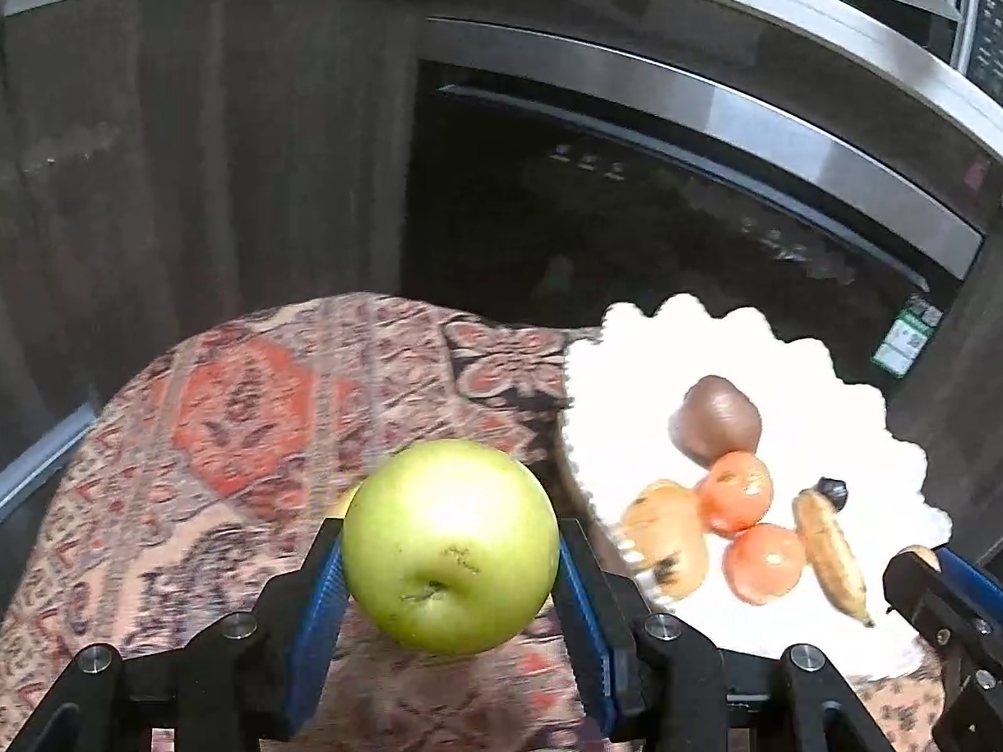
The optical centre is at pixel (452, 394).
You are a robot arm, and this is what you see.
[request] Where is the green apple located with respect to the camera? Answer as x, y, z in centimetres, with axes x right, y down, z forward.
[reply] (0.0, 2.8, 8.9)
